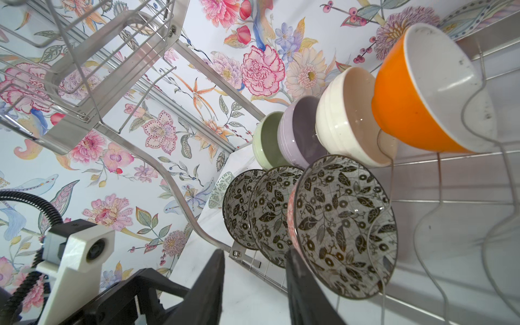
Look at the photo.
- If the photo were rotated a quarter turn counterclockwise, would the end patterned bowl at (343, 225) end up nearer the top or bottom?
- top
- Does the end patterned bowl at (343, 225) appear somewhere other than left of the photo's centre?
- yes
